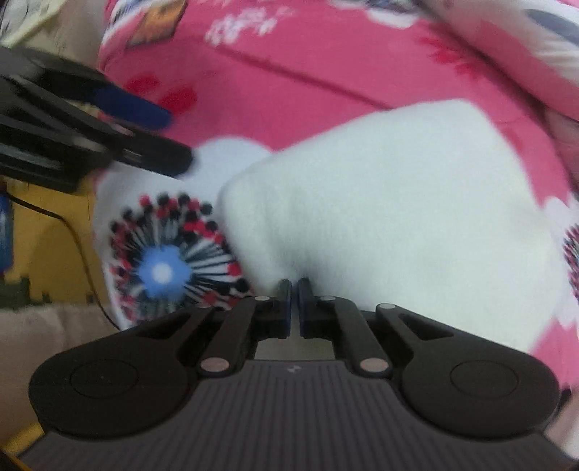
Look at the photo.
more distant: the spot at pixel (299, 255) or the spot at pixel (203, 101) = spot at pixel (203, 101)
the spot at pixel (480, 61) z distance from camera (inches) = 13.2
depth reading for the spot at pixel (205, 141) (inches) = 9.1
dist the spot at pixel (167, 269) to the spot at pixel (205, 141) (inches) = 4.8
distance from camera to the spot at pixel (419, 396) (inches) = 1.8
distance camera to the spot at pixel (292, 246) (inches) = 6.8
